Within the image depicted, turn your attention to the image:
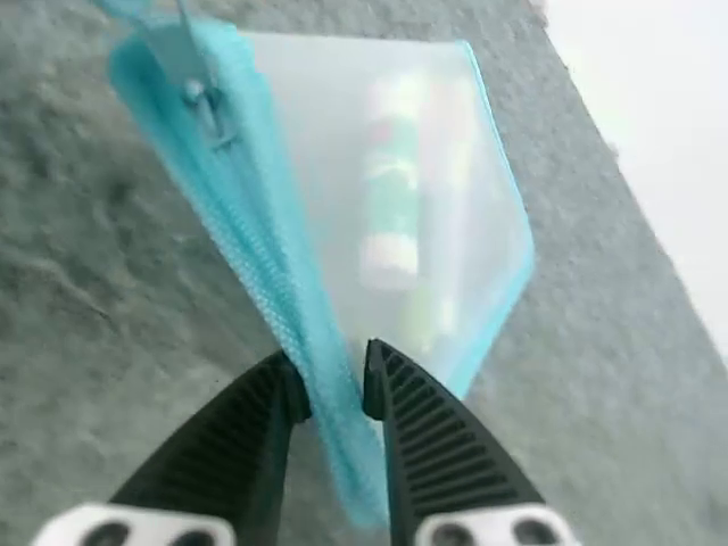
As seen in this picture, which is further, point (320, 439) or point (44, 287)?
point (320, 439)

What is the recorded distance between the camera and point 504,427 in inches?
9.16

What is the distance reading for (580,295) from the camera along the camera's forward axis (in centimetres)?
30.7

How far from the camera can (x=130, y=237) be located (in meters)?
0.158

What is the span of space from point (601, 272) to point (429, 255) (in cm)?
16.1

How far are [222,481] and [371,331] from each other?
0.374 ft

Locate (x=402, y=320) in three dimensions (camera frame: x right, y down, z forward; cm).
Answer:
(1.1, 1.9, 20.7)

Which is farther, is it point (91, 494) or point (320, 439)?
point (320, 439)

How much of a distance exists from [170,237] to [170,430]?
0.196ft

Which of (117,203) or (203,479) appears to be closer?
(203,479)

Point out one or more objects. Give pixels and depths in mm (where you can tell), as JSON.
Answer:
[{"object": "zip tape", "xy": [267, 274], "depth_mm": 135}, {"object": "metal slider", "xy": [199, 85], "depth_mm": 134}, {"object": "pouch", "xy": [455, 137]}, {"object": "stationery", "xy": [397, 209], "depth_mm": 217}]

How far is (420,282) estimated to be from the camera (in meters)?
0.216

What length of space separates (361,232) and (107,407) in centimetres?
10.5

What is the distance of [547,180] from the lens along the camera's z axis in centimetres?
32.8

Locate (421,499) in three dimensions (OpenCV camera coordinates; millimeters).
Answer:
(8, 37, 83)

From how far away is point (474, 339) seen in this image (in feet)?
0.790

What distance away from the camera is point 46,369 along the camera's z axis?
0.135m

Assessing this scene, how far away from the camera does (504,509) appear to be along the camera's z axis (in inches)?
3.05
